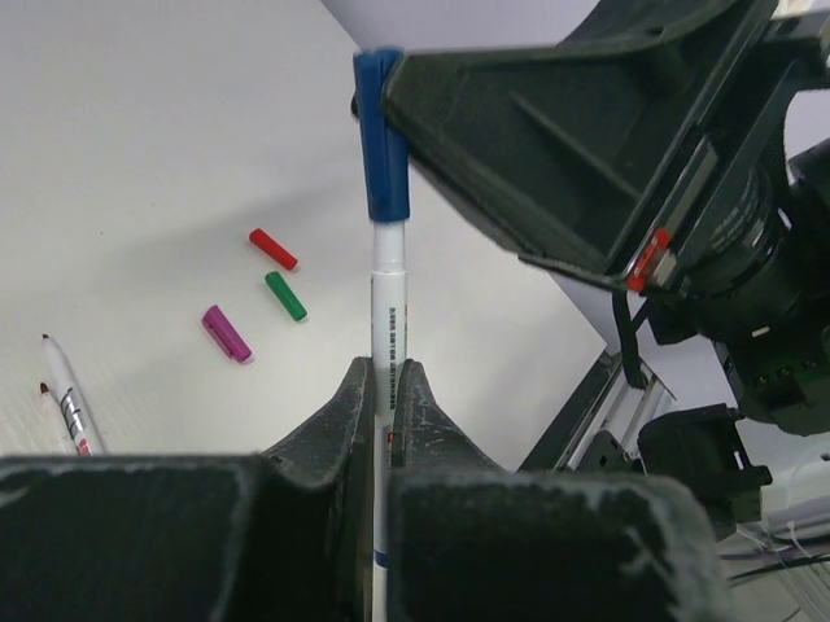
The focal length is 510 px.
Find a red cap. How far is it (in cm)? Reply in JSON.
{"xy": [272, 249], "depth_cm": 40.3}
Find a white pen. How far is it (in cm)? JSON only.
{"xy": [389, 318], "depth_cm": 13.3}
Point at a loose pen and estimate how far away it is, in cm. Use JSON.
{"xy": [68, 406], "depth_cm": 26.1}
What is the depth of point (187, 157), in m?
0.413
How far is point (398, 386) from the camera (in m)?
0.125
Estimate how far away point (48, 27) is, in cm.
40.3
